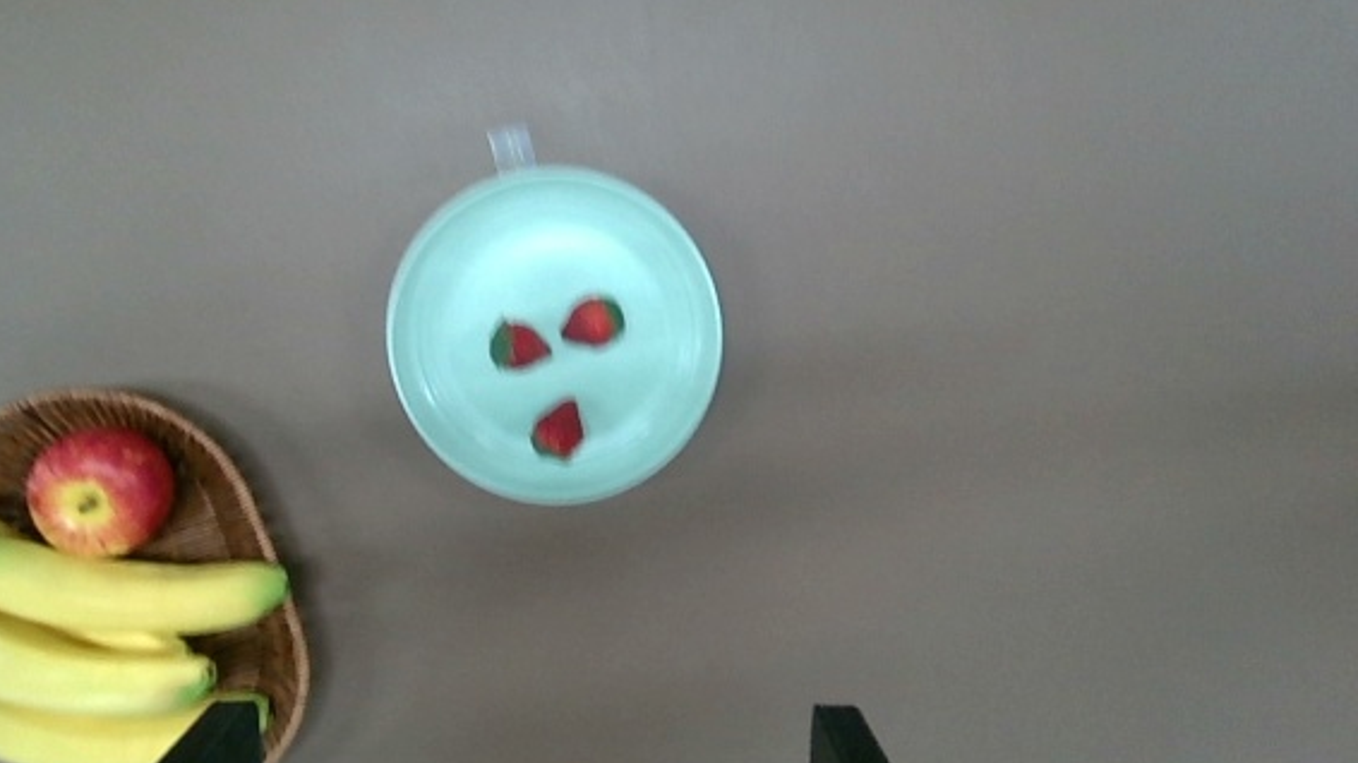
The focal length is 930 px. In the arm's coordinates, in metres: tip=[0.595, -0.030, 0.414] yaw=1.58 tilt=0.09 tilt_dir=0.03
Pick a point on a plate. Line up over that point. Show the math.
Plate: at (653, 423)
Where the gripper would land: (579, 355)
Gap right in the image ≈ 0.045 m
Gap up in the image ≈ -0.042 m
Image right, in the arm's axes = (cos(yaw), sin(yaw)) = (cos(1.58), sin(1.58)) = (-0.009, 1.000)
Image up, in the arm's axes = (-sin(yaw), cos(yaw)) = (-1.000, -0.009)
Move = gap right · image right + gap up · image up = 0.045 · (-0.009, 1.000) + (-0.042) · (-1.000, -0.009) = (0.042, 0.045) m
New position = tip + move = (0.595, -0.030) + (0.042, 0.045) = (0.637, 0.015) m
Length of the move = √(0.042² + 0.045²) = 0.062 m
Already lined up (within 0.02 m)? 0.062 ≥ 0.02, so no
